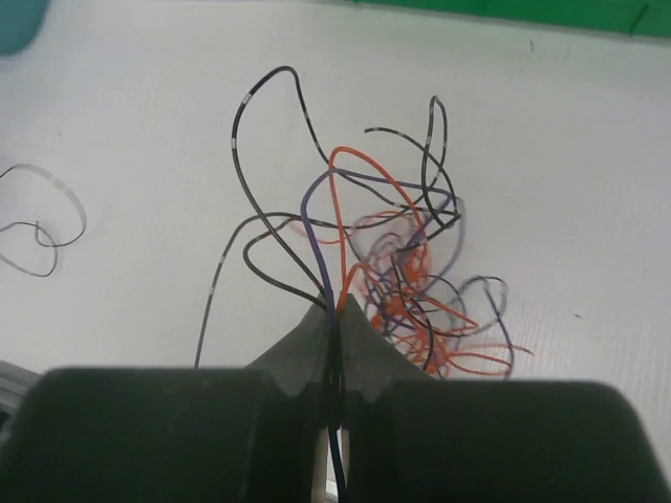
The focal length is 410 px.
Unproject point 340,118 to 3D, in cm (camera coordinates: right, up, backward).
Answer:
(0.0, 13.7, -41.4)

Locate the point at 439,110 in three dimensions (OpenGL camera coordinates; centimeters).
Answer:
(9.7, 13.9, -39.4)

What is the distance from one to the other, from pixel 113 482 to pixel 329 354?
68 millimetres

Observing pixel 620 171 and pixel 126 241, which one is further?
pixel 126 241

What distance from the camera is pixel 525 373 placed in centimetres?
32.9

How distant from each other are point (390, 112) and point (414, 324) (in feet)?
0.682

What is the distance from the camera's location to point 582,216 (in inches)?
13.67

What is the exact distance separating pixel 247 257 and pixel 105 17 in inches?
15.12

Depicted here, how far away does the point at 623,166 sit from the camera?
1.148ft

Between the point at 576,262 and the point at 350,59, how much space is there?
0.968ft

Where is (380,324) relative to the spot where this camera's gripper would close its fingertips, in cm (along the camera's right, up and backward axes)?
(3.7, -4.4, -20.9)

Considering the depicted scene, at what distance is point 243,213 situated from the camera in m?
0.414

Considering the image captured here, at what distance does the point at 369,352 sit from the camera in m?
0.089

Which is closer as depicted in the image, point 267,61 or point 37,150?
point 267,61

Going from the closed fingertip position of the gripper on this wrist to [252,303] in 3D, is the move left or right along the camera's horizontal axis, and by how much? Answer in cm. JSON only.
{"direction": "left", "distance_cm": 8.3}

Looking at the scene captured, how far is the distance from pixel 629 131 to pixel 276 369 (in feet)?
1.332

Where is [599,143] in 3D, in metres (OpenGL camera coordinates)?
(0.229, 0.098, -0.358)

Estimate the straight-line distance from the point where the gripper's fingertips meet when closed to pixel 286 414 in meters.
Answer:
0.106

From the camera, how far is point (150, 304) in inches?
16.41

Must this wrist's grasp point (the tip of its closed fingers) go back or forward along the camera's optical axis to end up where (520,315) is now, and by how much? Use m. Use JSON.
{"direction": "forward", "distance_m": 0.189}

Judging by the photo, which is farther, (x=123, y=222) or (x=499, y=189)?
(x=123, y=222)

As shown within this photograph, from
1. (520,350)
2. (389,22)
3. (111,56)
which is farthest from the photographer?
(111,56)

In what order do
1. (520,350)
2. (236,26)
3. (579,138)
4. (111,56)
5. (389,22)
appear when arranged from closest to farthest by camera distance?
1. (520,350)
2. (579,138)
3. (389,22)
4. (236,26)
5. (111,56)

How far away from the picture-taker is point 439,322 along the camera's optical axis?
35.1 cm

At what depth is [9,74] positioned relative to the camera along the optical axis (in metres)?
0.525

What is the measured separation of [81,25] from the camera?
1.695 ft
